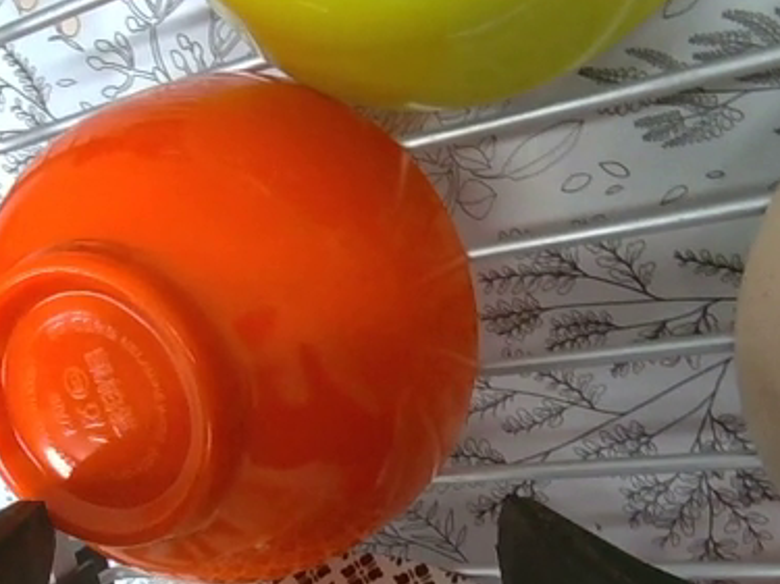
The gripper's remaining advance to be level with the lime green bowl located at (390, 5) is 40 millimetres.
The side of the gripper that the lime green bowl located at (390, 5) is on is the right.
